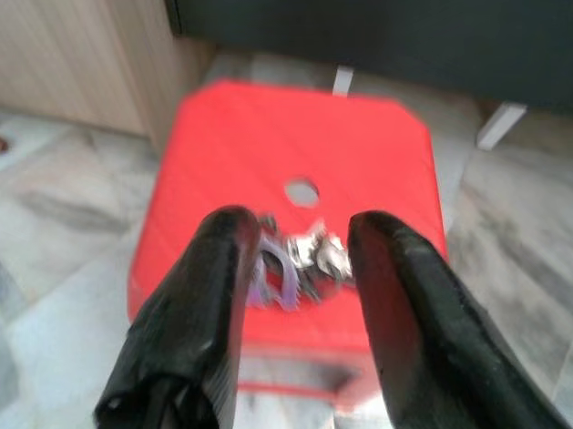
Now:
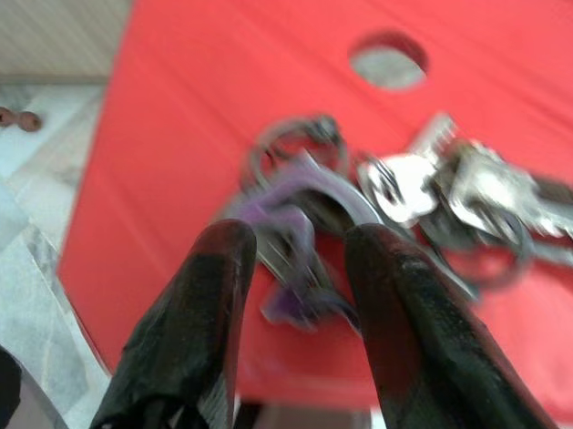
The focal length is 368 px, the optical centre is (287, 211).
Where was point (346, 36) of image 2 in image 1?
[285, 174]
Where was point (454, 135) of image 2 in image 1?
[323, 226]
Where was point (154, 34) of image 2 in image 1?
[191, 152]
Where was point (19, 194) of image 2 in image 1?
out of view
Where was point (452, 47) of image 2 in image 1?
[329, 188]
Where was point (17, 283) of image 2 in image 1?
out of view
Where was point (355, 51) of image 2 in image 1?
[288, 182]
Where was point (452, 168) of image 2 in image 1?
[319, 239]
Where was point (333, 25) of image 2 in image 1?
[280, 167]
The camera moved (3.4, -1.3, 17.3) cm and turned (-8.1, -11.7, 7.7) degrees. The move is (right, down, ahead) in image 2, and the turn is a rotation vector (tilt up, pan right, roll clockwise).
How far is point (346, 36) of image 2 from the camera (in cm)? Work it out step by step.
In image 1: (285, 174)
Lens distortion: small
With the camera's turn undone = (285, 174) rotated by (8.1, 11.7, -7.7) degrees = (353, 115)
Disparity in y = 115 - 36 = 79 px
Pixels from centre = 115 - 211 = -96 px
Depth = (focal length × move down - pixels from centre × move ahead) / disparity = (368 × (-1.3) - (-96) × 17.3) / 79 = (-478.4 - (-1660.8)) / 79 = 1182.4 / 79 = 15.0 cm
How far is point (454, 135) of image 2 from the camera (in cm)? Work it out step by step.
In image 1: (323, 226)
Lens distortion: small
With the camera's turn undone = (323, 226) rotated by (8.1, 11.7, -7.7) degrees = (400, 163)
Disparity in x = 400 - 454 = -54 px
Pixels from centre = 400 - 287 = 113 px
Depth = (focal length × move right - pixels from centre × move ahead) / disparity = (368 × 3.4 - 113 × 17.3) / (-54) = (1251.2 - 1954.9) / (-54) = -703.7 / (-54) = 13.0 cm
